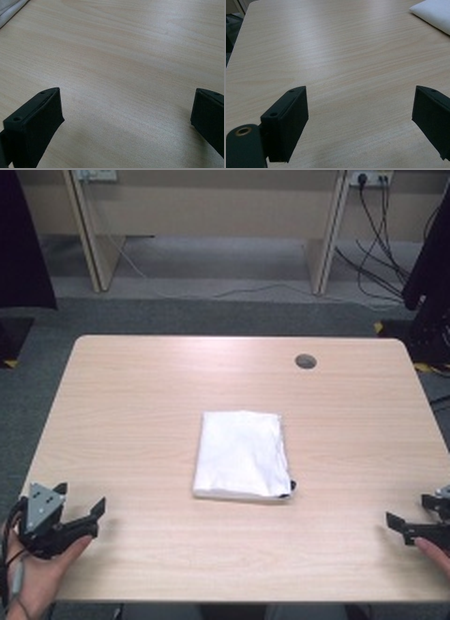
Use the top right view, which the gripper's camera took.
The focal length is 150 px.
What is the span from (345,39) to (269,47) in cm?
11.9

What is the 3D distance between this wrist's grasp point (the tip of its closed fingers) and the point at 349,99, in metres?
0.041

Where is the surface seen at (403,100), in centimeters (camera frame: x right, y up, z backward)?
(6.5, -1.6, -14.6)

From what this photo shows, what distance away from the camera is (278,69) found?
0.198m

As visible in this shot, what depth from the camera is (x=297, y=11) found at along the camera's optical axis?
0.341 meters

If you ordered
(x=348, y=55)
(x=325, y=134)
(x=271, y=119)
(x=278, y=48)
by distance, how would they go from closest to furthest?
(x=271, y=119)
(x=325, y=134)
(x=348, y=55)
(x=278, y=48)

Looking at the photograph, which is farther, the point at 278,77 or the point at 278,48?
the point at 278,48

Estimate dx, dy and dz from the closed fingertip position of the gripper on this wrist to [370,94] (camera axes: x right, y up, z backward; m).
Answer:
(0.016, -0.003, -0.043)

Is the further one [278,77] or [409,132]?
[278,77]

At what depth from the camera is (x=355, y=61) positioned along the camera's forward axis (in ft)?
0.642

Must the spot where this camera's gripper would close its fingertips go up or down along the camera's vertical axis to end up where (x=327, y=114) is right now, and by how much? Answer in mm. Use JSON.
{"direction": "down", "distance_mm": 21}

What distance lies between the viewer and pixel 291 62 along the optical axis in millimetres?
206

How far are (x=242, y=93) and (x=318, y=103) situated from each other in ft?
0.288

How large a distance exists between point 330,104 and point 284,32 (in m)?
0.184

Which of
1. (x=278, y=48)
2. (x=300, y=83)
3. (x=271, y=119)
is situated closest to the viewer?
(x=271, y=119)

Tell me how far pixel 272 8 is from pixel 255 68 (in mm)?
228

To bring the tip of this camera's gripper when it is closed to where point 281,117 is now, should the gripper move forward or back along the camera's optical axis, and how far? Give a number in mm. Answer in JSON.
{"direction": "back", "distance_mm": 45}

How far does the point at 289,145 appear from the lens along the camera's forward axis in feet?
0.247

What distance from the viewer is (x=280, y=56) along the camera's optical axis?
21.9cm

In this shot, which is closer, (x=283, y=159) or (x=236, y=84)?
(x=283, y=159)

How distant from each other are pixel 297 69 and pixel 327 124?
90 mm

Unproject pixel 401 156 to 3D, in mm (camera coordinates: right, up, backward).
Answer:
(47, -54, -110)

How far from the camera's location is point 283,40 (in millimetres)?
250

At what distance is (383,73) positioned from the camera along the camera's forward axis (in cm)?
17.5

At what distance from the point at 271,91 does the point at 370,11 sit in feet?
0.836

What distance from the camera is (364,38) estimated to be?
237 mm

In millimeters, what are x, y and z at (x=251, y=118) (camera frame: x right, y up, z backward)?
(-80, -32, -147)
